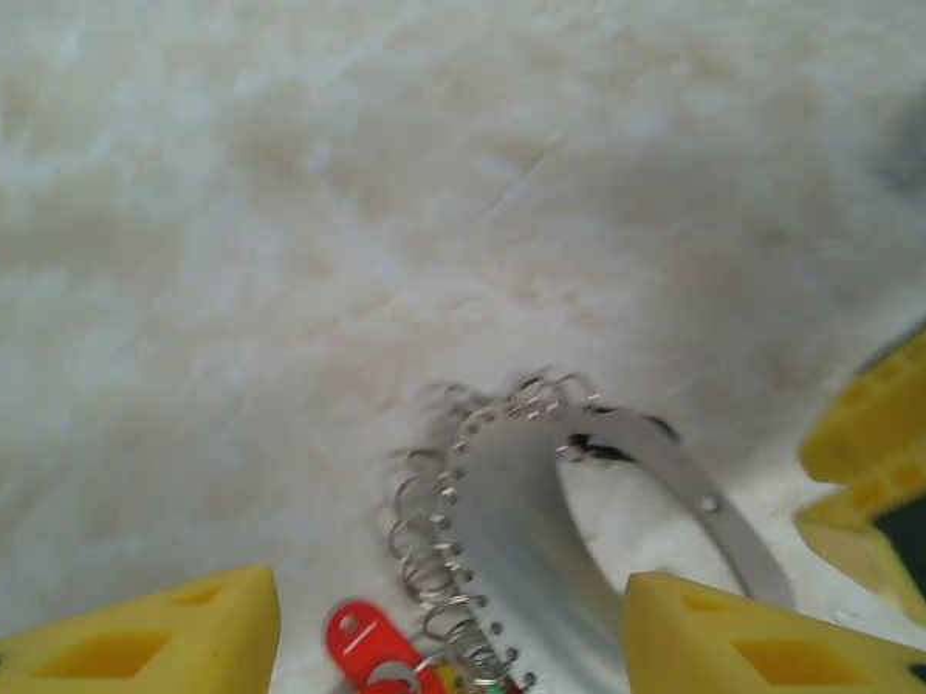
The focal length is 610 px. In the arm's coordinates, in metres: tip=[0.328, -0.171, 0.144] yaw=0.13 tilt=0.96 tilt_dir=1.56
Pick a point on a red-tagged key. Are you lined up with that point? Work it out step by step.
Red-tagged key: pixel (366, 642)
Going straight down, the gripper lands at: (376, 651)
Offset right in the picture ≈ -0.004 m
Offset up in the picture ≈ 0.003 m
Picture right, in the arm's axes = (cos(yaw), sin(yaw)) = (cos(0.13), sin(0.13)) = (0.992, 0.130)
Picture up, in the arm's axes = (-sin(yaw), cos(yaw)) = (-0.130, 0.992)
Move = offset right × picture right + offset up × picture up = -0.004 × (0.992, 0.130) + 0.003 × (-0.130, 0.992) = (-0.004, 0.002) m
Goal = tip + move = (0.328, -0.171) + (-0.004, 0.002) = (0.324, -0.169) m
Distance to move = √((-0.004)² + 0.002²) = 0.004 m
Lined up (within 0.02 m)? 0.004 < 0.02, so yes
